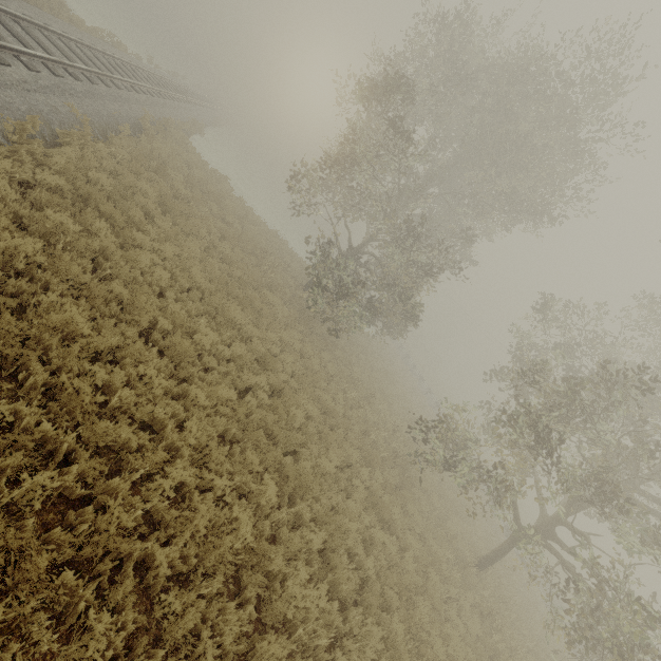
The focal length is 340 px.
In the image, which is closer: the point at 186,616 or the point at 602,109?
the point at 186,616

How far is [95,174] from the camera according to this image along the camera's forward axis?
9.09 meters

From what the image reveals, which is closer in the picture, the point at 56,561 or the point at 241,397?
the point at 56,561

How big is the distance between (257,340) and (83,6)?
111 feet

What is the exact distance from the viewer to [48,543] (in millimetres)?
3825

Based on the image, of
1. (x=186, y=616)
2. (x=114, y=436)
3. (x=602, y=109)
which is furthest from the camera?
(x=602, y=109)

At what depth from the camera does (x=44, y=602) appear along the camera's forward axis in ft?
11.7

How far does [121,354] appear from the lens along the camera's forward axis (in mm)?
6215

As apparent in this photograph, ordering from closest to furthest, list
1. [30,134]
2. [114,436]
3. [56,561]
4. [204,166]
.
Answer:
[56,561], [114,436], [30,134], [204,166]

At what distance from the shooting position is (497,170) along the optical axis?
51.6 ft

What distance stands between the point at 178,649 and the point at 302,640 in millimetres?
2329

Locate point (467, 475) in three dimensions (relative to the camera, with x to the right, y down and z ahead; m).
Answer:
(4.51, 4.81, 11.18)

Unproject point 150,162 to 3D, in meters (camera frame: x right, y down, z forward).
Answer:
(-7.73, -7.22, 14.50)

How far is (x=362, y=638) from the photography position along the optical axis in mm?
6563

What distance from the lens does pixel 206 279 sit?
11.2 metres

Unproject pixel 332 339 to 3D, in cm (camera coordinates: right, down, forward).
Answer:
(7, 49, 1862)

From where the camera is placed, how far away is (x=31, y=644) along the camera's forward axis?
3308 mm

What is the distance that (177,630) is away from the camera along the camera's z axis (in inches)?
164

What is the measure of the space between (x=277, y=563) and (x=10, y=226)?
7010mm

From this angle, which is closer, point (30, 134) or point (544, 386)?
point (30, 134)

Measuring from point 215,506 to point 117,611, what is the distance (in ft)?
7.17

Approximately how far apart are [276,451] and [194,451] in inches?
69.6
